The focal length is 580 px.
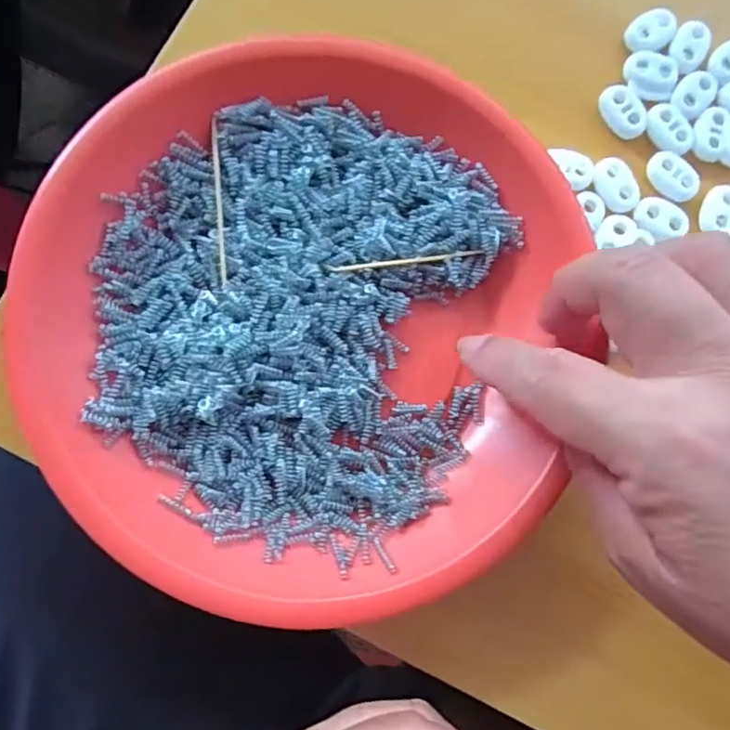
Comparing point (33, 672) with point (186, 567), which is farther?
point (33, 672)

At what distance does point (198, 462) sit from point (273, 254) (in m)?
0.08

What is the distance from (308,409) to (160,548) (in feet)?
0.21

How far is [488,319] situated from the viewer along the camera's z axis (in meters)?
0.22

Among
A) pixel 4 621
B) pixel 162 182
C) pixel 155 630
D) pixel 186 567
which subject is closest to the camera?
pixel 186 567

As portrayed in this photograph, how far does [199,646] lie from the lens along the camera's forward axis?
279 millimetres

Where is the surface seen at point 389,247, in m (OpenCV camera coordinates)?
(0.009, -0.043, 0.211)

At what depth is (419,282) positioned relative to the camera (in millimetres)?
216

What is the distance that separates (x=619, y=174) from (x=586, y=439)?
0.431 feet

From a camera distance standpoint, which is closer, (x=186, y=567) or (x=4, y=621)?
(x=186, y=567)

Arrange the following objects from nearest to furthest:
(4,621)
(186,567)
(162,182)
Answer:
(186,567), (162,182), (4,621)

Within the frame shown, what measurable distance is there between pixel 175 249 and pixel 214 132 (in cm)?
4.4

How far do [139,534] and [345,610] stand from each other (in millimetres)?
70

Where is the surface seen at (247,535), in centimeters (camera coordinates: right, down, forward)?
(-3.9, 5.7, 19.4)

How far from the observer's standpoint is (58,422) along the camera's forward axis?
0.604 ft

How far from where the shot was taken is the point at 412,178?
213mm

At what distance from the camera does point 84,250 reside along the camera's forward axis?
0.636 ft

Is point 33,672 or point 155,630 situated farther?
point 155,630

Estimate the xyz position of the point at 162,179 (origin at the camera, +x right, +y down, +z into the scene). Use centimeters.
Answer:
(-7.2, -6.5, 20.4)

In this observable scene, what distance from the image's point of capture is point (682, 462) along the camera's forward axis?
0.442 ft

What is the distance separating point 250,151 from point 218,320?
0.205 feet

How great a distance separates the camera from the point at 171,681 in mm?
271

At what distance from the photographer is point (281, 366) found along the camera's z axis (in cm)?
20.2
